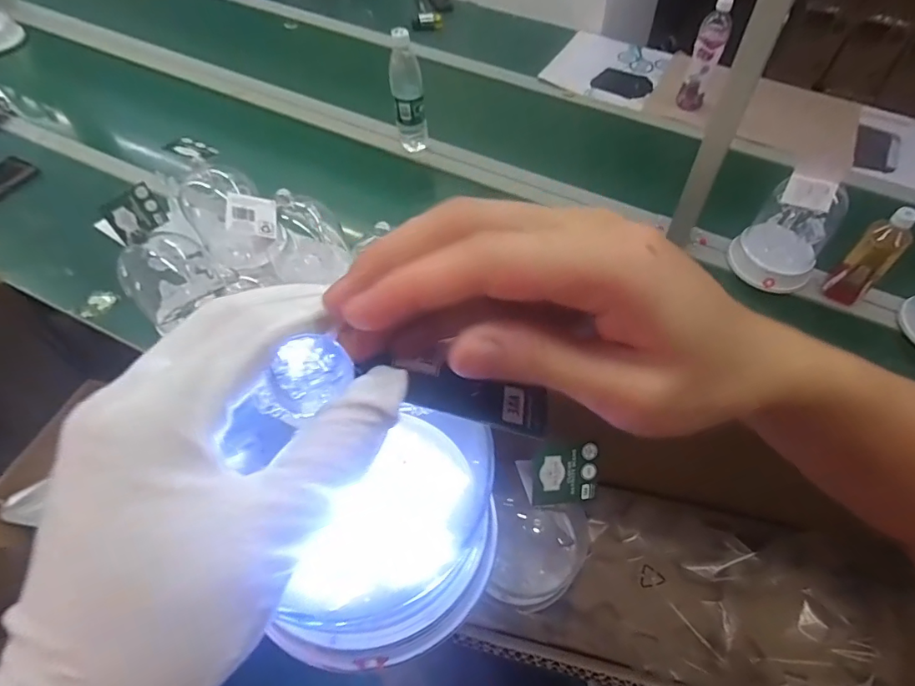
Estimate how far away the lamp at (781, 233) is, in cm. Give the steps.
Opposite edges: (819, 178), (756, 289)
Actual size ≈ 22.4 cm
Size in pixels = √((819 - 756)² + (289 - 178)²) = 128 px
Focal length ≈ 490 px
Depth = focal length × actual size / size in pixels = 490 × 22.4 / 128 = 85.8 cm
